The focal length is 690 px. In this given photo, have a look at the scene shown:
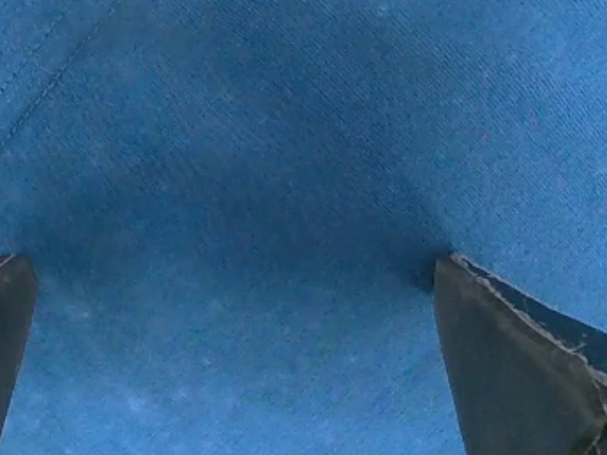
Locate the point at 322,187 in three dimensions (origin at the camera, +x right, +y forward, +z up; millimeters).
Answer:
(4, 143, 8)

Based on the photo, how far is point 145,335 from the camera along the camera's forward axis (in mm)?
157

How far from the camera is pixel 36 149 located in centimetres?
13.6

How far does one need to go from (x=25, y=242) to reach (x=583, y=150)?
11.8 centimetres

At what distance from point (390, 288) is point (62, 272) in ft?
0.23

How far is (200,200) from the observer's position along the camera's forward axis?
14.3 centimetres

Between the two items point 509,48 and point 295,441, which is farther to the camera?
point 295,441

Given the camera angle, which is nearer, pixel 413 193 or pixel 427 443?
pixel 413 193

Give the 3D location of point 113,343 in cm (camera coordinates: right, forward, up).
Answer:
(-4.3, 15.7, -2.6)

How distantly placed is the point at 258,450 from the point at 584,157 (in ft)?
0.33

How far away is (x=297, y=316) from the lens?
0.16m

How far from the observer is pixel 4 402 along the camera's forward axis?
0.431 ft

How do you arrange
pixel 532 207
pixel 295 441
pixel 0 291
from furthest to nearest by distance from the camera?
pixel 295 441
pixel 532 207
pixel 0 291

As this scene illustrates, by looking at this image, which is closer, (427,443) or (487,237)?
(487,237)

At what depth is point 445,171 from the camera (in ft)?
0.47

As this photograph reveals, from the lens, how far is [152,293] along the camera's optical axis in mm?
152

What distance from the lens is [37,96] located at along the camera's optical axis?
0.431 ft

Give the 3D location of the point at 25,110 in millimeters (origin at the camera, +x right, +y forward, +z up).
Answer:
(-55, 132, 23)

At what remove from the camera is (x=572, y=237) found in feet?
0.50

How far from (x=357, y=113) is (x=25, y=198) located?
0.07m

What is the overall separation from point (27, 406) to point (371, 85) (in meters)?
0.11

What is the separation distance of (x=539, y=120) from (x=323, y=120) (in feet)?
0.14

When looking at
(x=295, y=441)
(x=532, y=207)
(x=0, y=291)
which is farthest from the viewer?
(x=295, y=441)
